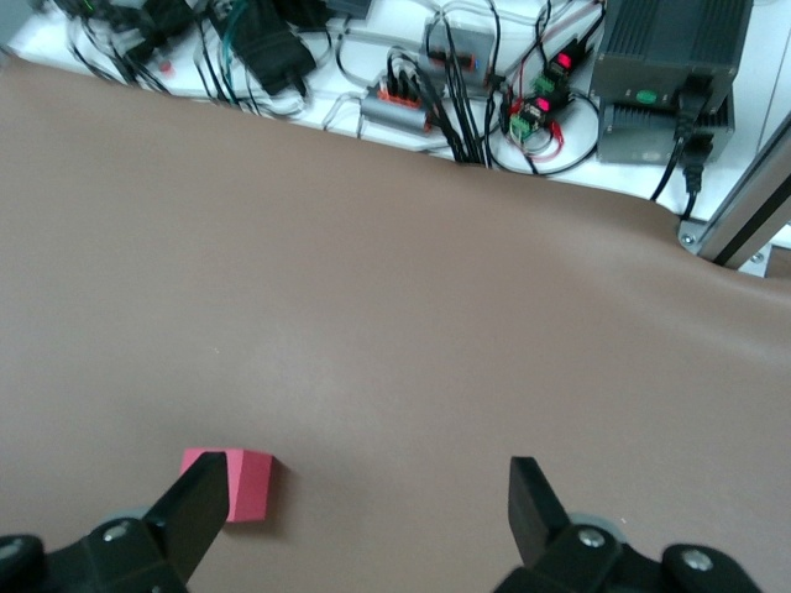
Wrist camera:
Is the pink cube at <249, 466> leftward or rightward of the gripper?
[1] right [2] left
[2] left
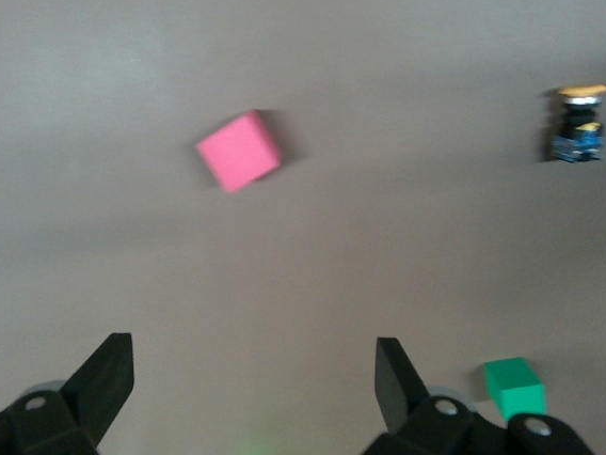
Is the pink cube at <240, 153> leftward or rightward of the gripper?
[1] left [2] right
[1] left
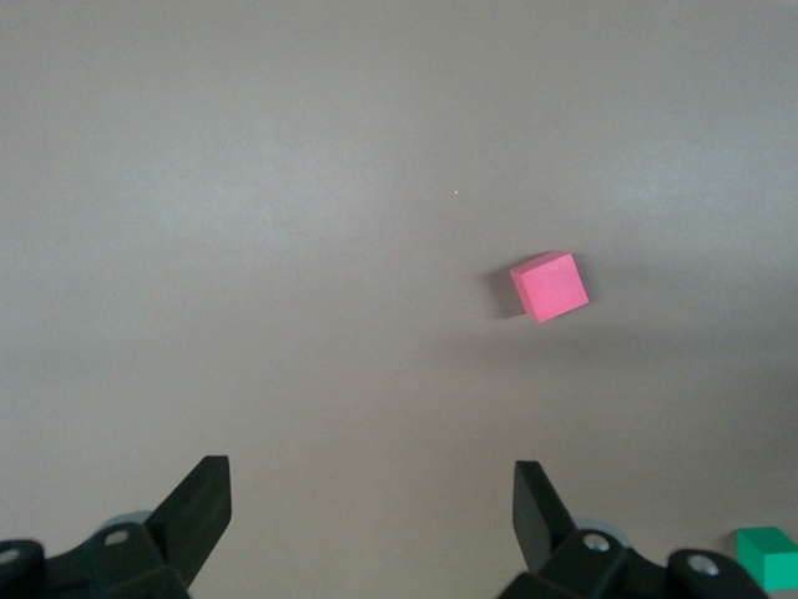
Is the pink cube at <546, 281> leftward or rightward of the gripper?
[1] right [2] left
[1] right
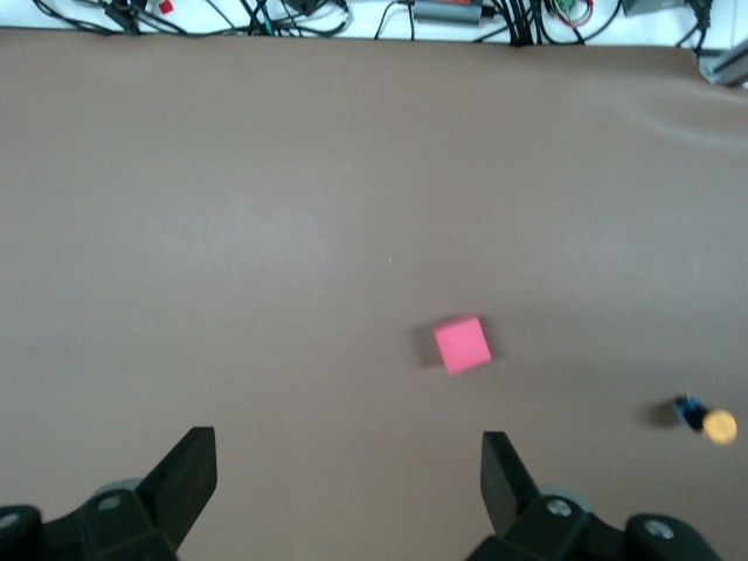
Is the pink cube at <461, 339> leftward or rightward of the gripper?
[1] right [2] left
[1] right
